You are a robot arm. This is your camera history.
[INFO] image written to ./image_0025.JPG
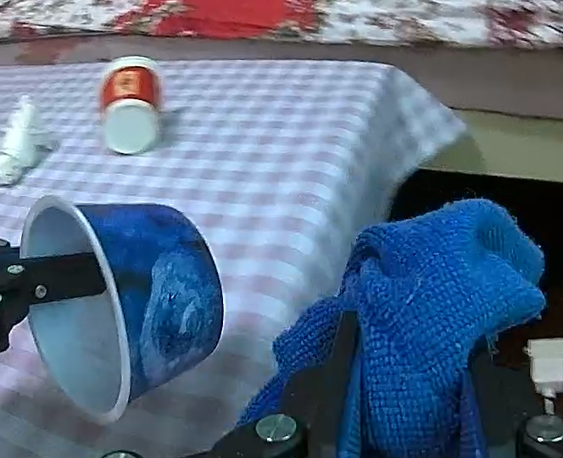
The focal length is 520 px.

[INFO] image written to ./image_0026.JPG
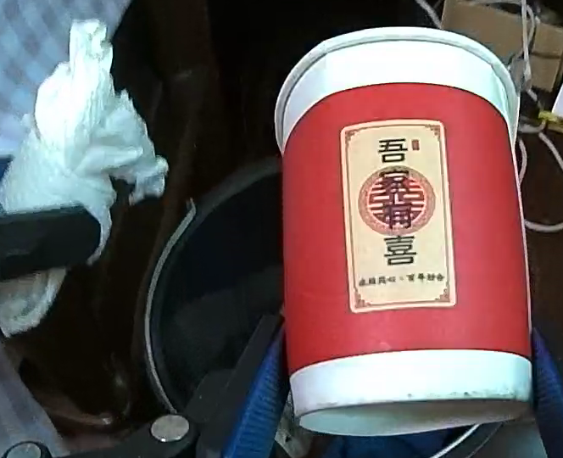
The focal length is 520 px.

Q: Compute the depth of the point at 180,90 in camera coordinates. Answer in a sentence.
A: The distance between the lens and the point at 180,90 is 697 millimetres.
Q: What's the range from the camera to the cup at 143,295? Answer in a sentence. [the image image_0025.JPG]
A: Measured from the camera, the cup at 143,295 is 160 millimetres away.
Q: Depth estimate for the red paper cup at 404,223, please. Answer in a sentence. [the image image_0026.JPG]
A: The red paper cup at 404,223 appears at a camera distance of 94 millimetres.
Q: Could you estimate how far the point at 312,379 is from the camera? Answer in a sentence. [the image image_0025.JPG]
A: From the look of it, the point at 312,379 is 91 millimetres from the camera.
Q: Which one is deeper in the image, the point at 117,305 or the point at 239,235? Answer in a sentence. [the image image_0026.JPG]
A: Out of the point at 239,235 and the point at 117,305, the one further from the camera is the point at 117,305.
